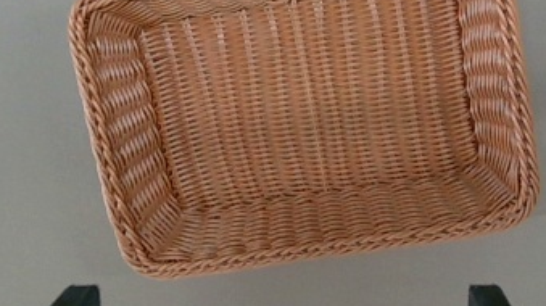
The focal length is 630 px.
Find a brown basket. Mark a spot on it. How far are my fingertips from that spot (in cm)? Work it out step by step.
Where the fingertips would meet: at (286, 299), depth: about 16.4 cm
Brown basket: at (322, 100), depth: about 54.3 cm
Ahead = object depth - fingertip depth = 54.3 - 16.4 = 37.9 cm
Right of the fingertips: about 0.8 cm
Down from the fingertips: about -3.0 cm
Total distance = sqrt(ahead^2 + right^2 + down^2) = sqrt(37.9^2 + 0.8^2 + (-3.0)^2) = 38.0 cm
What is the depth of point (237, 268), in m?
0.511
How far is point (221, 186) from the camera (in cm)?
55.7
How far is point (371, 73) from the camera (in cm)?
53.8
